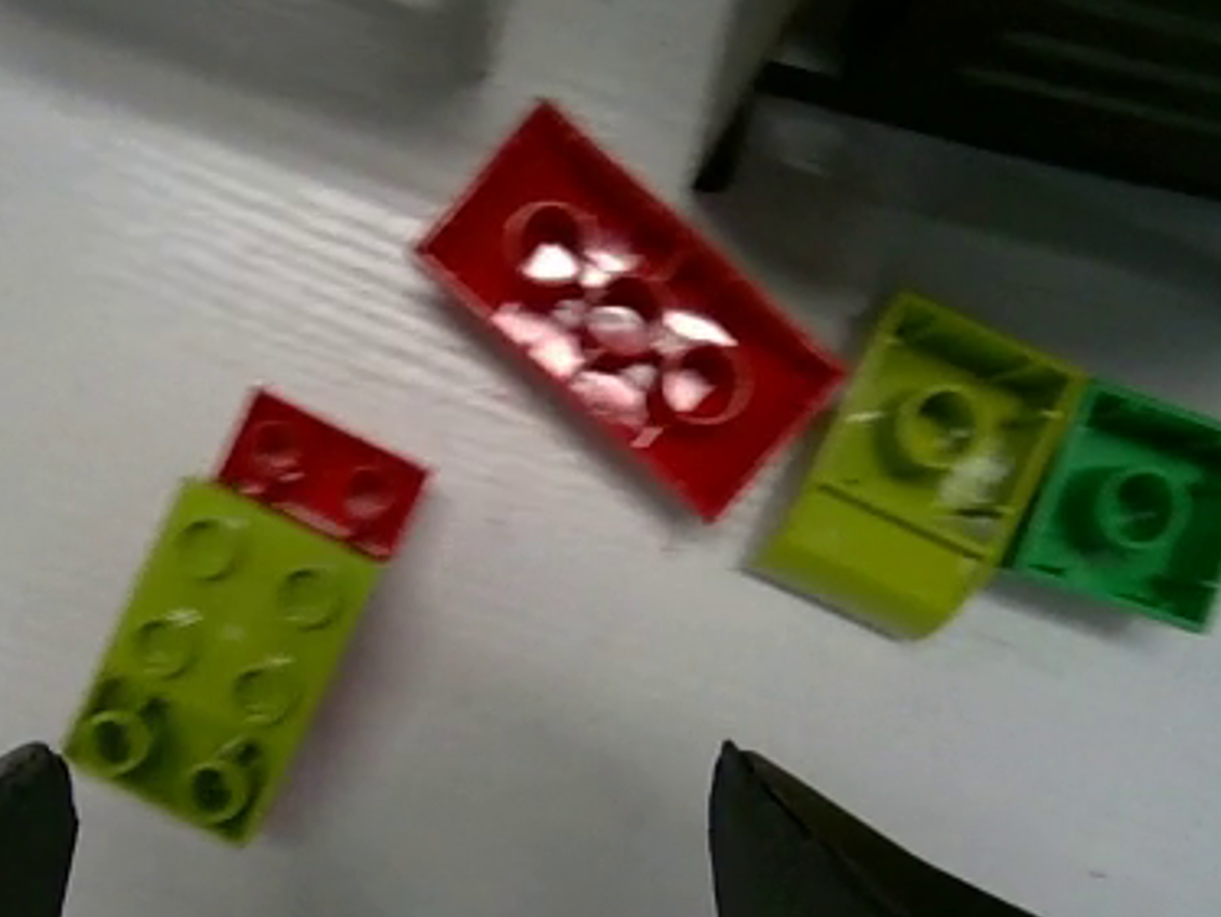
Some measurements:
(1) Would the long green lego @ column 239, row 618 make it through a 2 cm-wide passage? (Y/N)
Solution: N
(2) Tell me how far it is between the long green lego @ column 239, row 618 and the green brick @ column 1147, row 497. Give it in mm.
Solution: Estimated: 142 mm.
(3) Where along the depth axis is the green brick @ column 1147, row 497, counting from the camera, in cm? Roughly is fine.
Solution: I'd estimate 20 cm.
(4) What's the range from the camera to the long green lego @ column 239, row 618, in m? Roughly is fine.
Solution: About 0.19 m.
